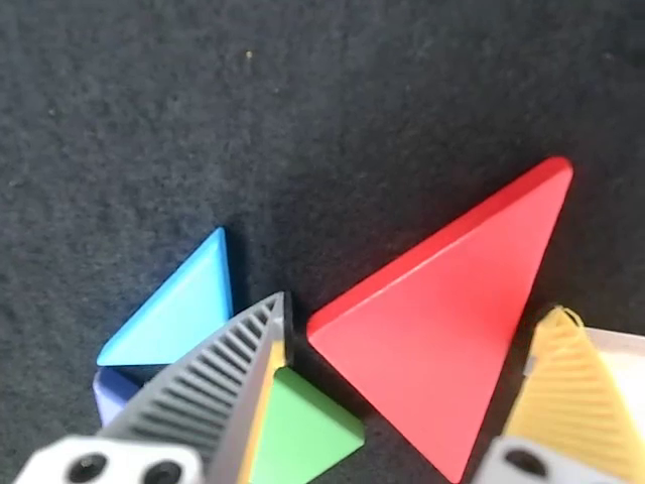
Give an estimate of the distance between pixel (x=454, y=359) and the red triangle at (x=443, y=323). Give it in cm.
1.2 cm.
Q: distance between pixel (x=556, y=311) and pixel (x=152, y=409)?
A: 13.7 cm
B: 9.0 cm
B
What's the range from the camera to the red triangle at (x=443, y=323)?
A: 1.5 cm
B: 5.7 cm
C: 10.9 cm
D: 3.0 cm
C
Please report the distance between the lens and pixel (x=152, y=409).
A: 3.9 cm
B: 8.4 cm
B
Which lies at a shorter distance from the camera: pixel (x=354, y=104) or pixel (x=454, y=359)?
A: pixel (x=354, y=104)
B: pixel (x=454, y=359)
A
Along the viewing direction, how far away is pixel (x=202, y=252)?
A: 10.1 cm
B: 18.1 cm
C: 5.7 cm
A
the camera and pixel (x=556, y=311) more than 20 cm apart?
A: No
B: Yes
A
